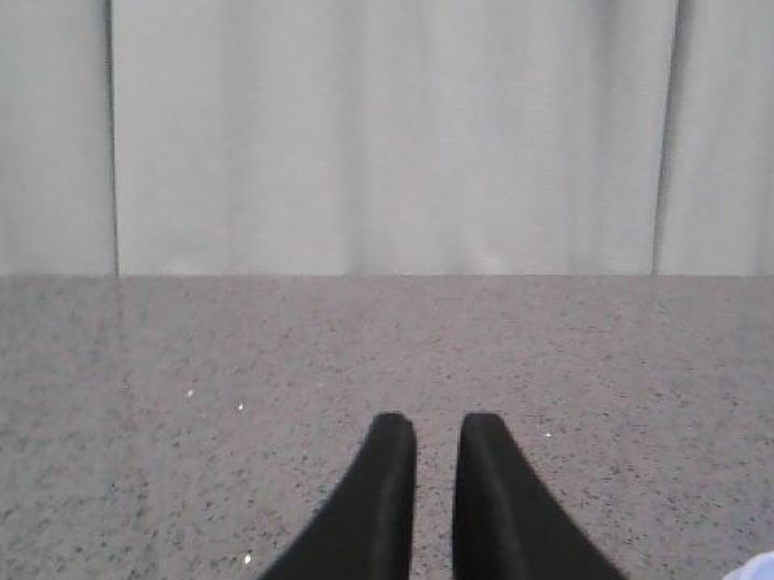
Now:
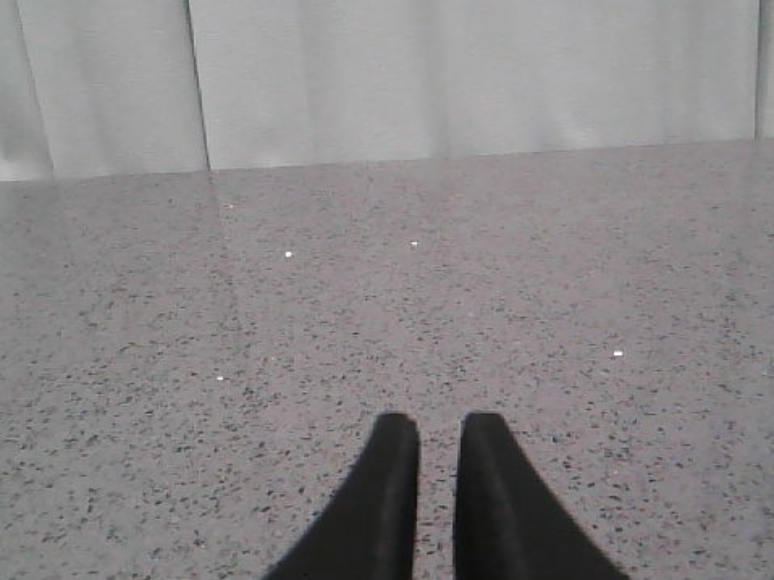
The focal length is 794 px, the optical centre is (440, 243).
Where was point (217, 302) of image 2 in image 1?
[111, 452]
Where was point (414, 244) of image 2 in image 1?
[320, 386]
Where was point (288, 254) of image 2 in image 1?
[190, 393]
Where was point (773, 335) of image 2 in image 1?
[650, 517]
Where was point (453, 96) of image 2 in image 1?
[370, 215]
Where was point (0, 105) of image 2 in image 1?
out of view
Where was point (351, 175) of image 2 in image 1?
[263, 292]
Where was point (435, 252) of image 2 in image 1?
[339, 397]
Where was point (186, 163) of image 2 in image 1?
[94, 268]
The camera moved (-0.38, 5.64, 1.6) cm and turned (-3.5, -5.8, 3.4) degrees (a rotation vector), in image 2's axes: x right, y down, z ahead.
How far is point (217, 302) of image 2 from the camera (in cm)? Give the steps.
Same point in image 1: (111, 452)
Lens distortion: small
Corrected for the turn = (111, 452) rotated by (3.5, 5.8, -3.4) degrees = (216, 410)
Disparity in y = 410 - 302 = 108 px
Pixels from centre = 410 - 243 = 167 px
Depth = (focal length · move down - pixels from centre · move ahead) / disparity = (794 · 5.64 - 167 · 1.6) / 108 = (4478.16 - 267.2) / 108 = 4210.96 / 108 = 39.0 cm
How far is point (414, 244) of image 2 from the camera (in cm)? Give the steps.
Same point in image 1: (320, 386)
Lens distortion: small
Corrected for the turn = (320, 386) rotated by (3.5, 5.8, -3.4) degrees = (409, 340)
Disparity in y = 340 - 244 = 96 px
Pixels from centre = 340 - 243 = 97 px
Depth = (focal length · move down - pixels from centre · move ahead) / disparity = (794 · 5.64 - 97 · 1.6) / 96 = (4478.16 - 155.2) / 96 = 4322.96 / 96 = 45.0 cm
